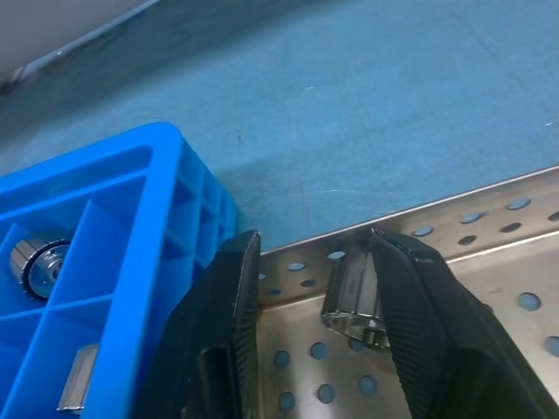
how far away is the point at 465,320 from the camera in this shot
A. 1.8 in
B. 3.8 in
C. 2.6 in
C
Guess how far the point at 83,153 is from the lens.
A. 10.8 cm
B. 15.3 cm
B
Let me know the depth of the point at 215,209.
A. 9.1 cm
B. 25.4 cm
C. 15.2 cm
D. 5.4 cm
C
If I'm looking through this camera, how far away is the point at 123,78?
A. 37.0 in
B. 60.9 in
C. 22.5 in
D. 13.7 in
D
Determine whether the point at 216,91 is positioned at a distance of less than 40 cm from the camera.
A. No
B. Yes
B
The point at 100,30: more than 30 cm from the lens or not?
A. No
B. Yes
B
